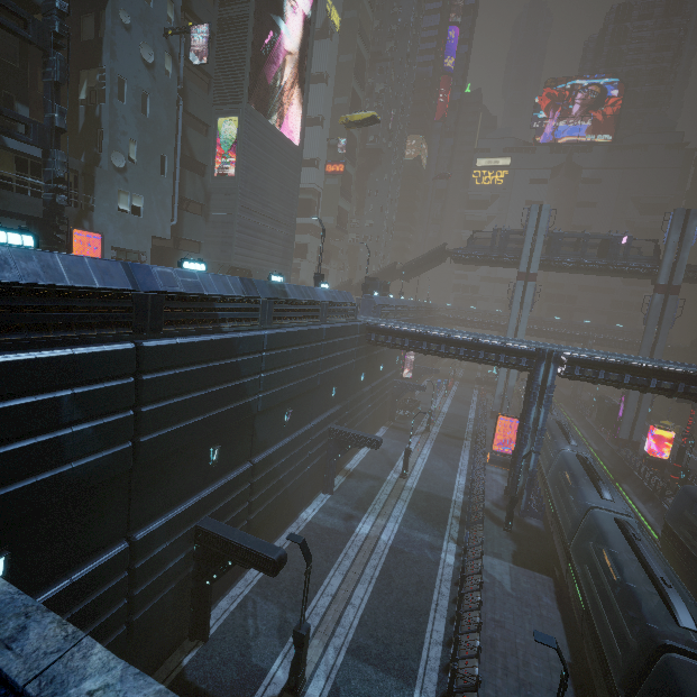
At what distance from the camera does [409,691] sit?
13147 mm

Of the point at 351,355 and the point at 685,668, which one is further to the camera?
the point at 351,355

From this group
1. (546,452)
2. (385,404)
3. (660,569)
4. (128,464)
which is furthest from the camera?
(385,404)

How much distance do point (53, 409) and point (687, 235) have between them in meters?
54.3

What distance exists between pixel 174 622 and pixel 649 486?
39249 mm

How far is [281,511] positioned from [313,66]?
6165 centimetres

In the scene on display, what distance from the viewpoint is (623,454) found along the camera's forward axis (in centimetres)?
3991

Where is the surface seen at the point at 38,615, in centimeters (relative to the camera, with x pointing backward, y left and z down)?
(-187, 163, 140)

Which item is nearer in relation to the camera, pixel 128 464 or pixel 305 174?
pixel 128 464

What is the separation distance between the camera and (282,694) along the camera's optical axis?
12.6 metres

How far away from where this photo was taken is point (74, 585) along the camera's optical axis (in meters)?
9.23

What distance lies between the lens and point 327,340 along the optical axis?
21926 mm

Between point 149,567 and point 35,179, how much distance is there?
1942 cm

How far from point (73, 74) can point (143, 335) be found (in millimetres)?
20964

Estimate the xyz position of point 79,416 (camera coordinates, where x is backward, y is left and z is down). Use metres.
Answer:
(-8.60, 6.50, 1.65)

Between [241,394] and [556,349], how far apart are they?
19540mm

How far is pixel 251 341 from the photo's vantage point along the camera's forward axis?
14575 millimetres

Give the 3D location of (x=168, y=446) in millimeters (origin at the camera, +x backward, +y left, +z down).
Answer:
(-11402, 5733, 3106)

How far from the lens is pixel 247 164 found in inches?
1129

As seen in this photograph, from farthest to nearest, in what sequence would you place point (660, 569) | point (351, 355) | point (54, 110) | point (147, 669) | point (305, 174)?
point (305, 174) → point (351, 355) → point (54, 110) → point (660, 569) → point (147, 669)

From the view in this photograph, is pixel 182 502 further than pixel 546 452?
No

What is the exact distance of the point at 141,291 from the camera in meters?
10.5

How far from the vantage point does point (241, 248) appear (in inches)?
1173
